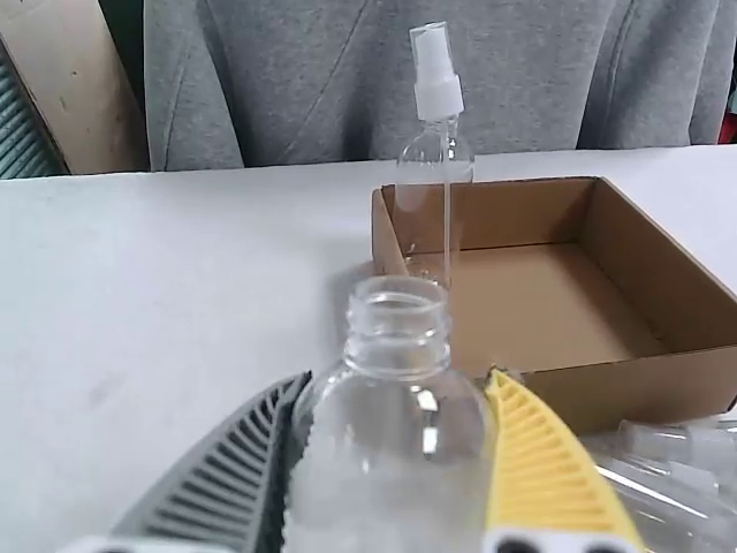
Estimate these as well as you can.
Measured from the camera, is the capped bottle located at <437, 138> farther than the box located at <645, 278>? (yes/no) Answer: no
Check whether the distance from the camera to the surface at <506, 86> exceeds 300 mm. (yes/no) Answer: yes
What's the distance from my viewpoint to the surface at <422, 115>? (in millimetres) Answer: Looks like 286 mm.
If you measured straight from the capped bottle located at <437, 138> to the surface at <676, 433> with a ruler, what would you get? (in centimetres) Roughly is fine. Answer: ~20 cm
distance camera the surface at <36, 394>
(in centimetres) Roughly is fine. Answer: About 30 cm from the camera.
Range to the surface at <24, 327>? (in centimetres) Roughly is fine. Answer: Its depth is about 35 cm.
